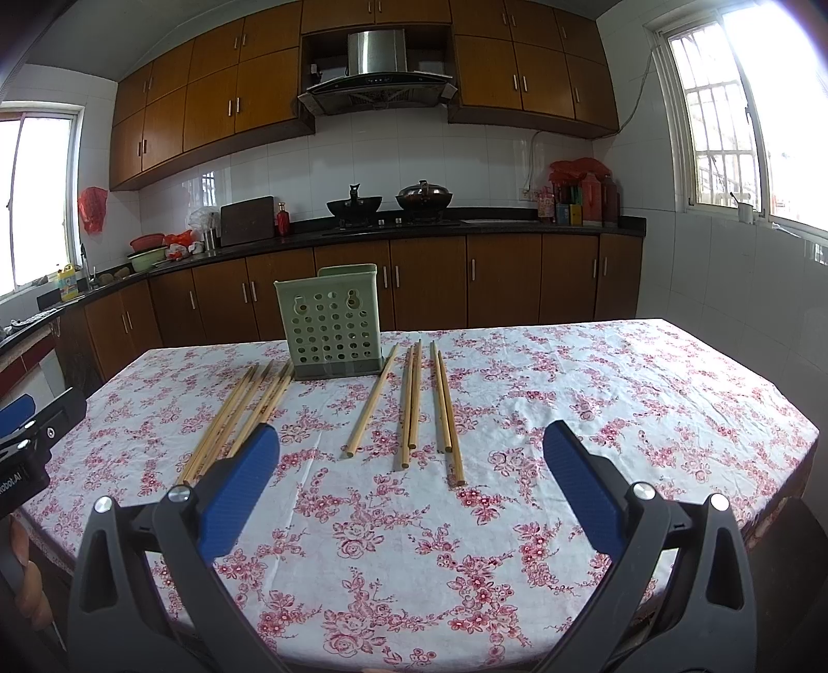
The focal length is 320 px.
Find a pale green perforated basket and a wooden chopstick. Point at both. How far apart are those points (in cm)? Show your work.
Pale green perforated basket: at (329, 311), depth ≈ 39.1 cm
Wooden chopstick: at (357, 430), depth ≈ 30.7 cm
Offset in the image plane ≈ 13.6 cm
Depth offset = 39.1 − 30.7 = 8.4 cm
Straight-line distance = √(offset in the image plane² + depth offset²) = √(13.6² + 8.4²) = 16.0 cm
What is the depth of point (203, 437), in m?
0.29
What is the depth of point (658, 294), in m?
1.44
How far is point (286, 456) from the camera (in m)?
0.28
